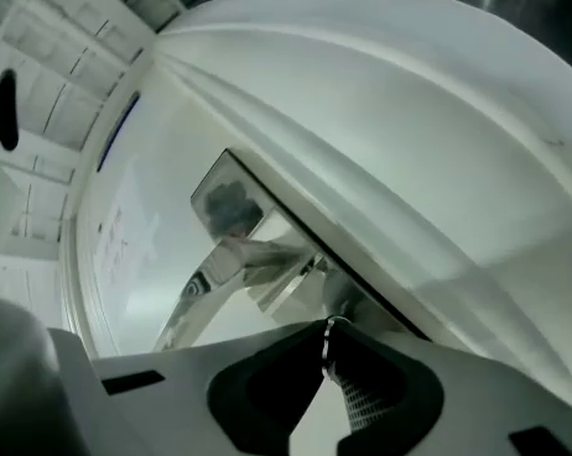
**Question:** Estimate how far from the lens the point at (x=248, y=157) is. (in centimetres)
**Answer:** 18.2 cm

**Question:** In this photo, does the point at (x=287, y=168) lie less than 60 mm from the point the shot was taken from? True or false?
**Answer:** false

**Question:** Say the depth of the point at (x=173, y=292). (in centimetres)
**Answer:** 21.6 cm

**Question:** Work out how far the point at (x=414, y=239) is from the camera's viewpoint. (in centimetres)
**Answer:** 8.4 cm

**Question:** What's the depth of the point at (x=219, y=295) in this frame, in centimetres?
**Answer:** 10.0 cm

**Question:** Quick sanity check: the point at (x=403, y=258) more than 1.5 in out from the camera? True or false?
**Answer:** true

